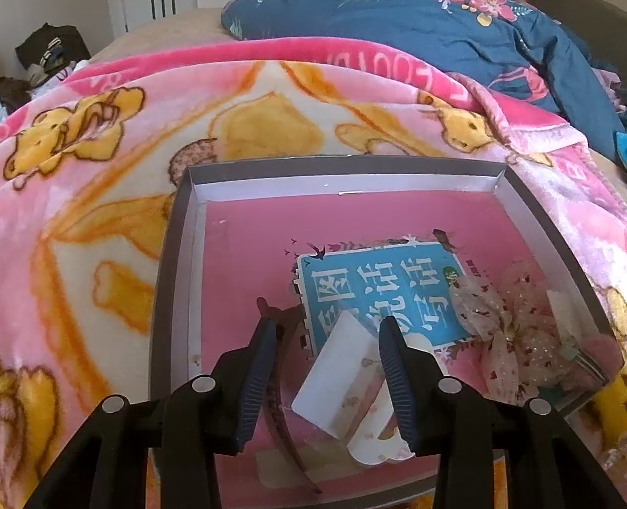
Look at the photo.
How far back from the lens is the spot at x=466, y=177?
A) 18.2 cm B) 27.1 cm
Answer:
B
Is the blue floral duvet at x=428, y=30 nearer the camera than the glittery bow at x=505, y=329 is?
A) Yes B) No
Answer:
B
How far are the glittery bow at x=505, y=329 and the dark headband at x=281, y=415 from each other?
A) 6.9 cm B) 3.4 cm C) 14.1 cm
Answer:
C
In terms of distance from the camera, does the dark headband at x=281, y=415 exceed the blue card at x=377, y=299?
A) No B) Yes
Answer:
A
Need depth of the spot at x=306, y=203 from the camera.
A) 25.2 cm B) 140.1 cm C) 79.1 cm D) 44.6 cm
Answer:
A
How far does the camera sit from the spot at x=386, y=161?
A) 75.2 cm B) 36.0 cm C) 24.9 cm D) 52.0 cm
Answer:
C
